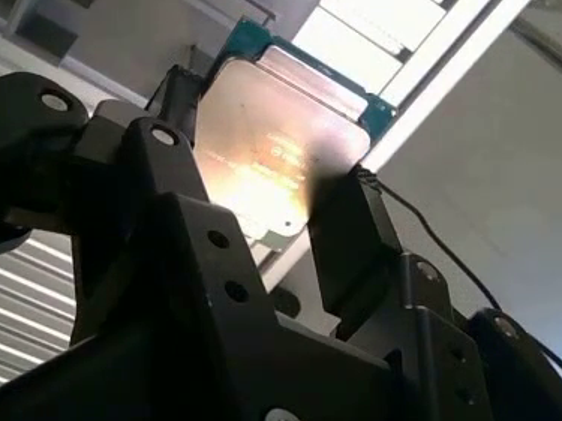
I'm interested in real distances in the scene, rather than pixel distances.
Query: How much distance lies between point (x=549, y=135) and point (x=134, y=229), point to point? A rough figure will do. Reply in plain English.
Result: The direct distance between point (x=549, y=135) and point (x=134, y=229) works out to 145 cm.
Query: From where this photo was taken, how far away is point (x=549, y=135)? A rough figure will do. Reply in plain English.
Result: Relative to the camera, point (x=549, y=135) sits at a depth of 138 cm.
Query: Which of point (x=336, y=373) or point (x=459, y=96) is the shorter distance from the camera? Reply in plain English.
Result: Of point (x=336, y=373) and point (x=459, y=96), nearest the camera position is point (x=336, y=373).
Query: How far does point (x=216, y=126) sit from point (x=459, y=96)? A rough figure will do. Reply in plain English.
Result: From point (x=459, y=96) to point (x=216, y=126) it is 126 cm.
Query: From where the camera is, is point (x=83, y=6) the more distant one compared to point (x=134, y=229)?
Result: yes
Query: Depth of point (x=216, y=126) from the viewer? A rough figure will do. Reply in plain English.
Result: Point (x=216, y=126) sits 14 cm from the camera.
Query: What's the camera depth reading for point (x=466, y=258)? A rough figure will do. Reply in plain English.
Result: The picture puts point (x=466, y=258) at a depth of 159 cm.
Query: What is the Euclidean distance between point (x=336, y=373) and point (x=466, y=258)? A rough figure will do. Reply in plain English.
Result: Point (x=336, y=373) and point (x=466, y=258) sit about 158 cm from each other.
